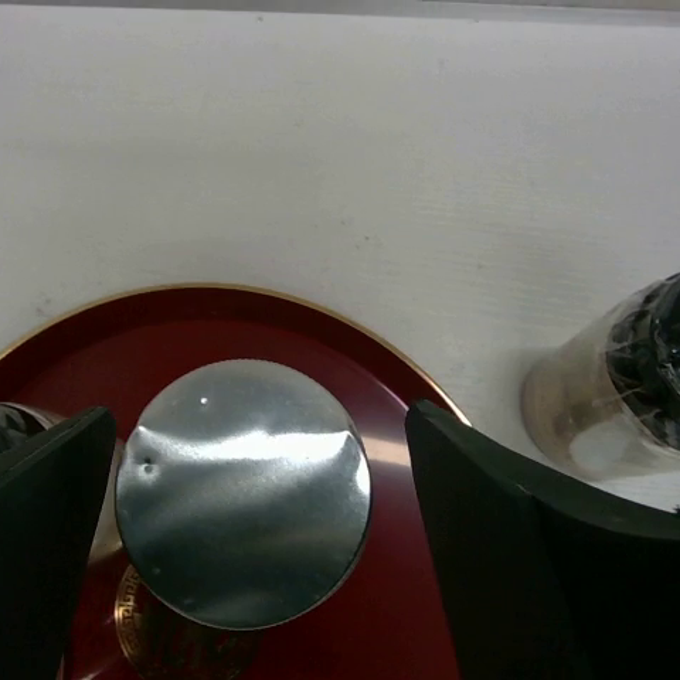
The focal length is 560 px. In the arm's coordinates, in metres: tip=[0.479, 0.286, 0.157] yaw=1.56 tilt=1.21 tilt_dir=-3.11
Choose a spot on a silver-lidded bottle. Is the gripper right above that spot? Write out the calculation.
Silver-lidded bottle: at (242, 489)
Where the gripper would land: (258, 417)
Offset right in the picture ~ 0.000 m
Offset up in the picture ~ -0.021 m
Picture right, in the arm's axes = (cos(yaw), sin(yaw)) = (cos(1.56), sin(1.56)) = (0.011, 1.000)
Picture up, in the arm's axes = (-sin(yaw), cos(yaw)) = (-1.000, 0.011)
Move = offset right * picture right + offset up * picture up = 0.000 * (0.011, 1.000) + (-0.021) * (-1.000, 0.011) = (0.021, 0.000) m
New position = tip + move = (0.479, 0.286) + (0.021, 0.000) = (0.500, 0.286) m
Distance to move = sqrt(0.021**2 + 0.000**2) = 0.021 m
Lined up (within 0.02 m)? 0.021 >= 0.02, so no
